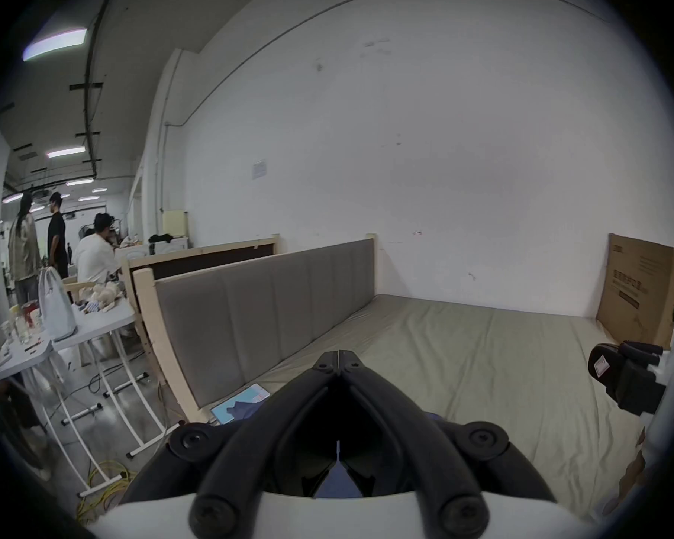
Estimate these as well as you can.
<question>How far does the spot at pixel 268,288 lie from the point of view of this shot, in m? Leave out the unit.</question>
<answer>0.602</answer>
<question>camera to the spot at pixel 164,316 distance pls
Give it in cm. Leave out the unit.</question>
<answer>35.0</answer>
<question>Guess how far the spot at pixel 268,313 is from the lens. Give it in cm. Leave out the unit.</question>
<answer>60.4</answer>
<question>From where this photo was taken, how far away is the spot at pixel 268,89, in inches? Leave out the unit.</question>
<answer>60.0</answer>
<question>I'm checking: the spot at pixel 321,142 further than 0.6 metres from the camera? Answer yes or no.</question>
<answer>Yes.</answer>
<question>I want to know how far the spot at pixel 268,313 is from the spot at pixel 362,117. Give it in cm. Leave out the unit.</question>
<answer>131.2</answer>
